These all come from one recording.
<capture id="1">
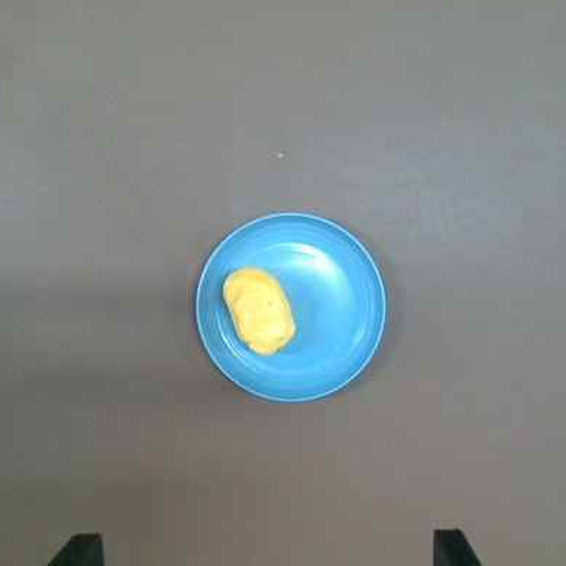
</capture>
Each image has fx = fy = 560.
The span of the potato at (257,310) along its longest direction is 3 in.
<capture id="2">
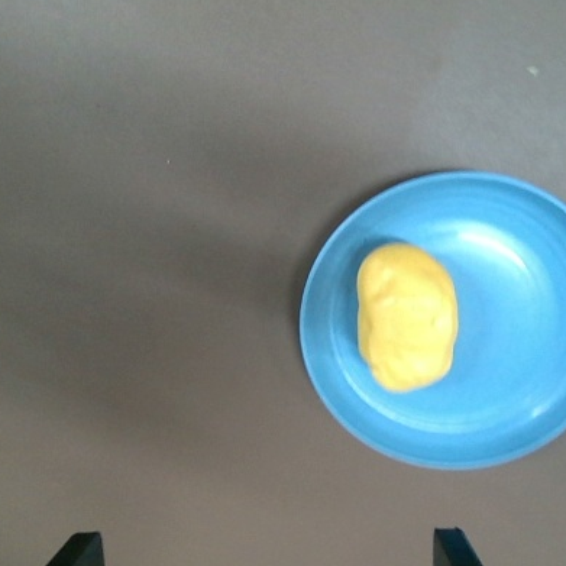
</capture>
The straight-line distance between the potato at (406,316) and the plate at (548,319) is 4 in.
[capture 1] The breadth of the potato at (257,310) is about 2 in.
